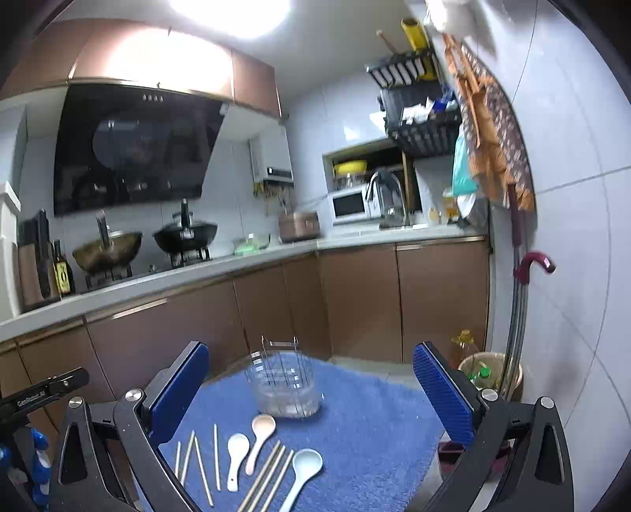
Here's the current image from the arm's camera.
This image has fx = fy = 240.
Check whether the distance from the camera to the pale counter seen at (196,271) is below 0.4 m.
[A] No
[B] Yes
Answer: A
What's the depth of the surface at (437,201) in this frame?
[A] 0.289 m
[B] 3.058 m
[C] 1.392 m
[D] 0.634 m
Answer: C
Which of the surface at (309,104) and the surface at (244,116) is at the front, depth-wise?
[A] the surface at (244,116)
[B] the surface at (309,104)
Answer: A
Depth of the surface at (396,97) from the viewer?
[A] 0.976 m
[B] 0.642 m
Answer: A
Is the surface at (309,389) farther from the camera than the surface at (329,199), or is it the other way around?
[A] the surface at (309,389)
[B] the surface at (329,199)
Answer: B
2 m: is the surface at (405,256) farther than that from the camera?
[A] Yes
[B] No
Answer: B
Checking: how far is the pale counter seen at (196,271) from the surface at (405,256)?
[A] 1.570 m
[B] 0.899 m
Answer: B
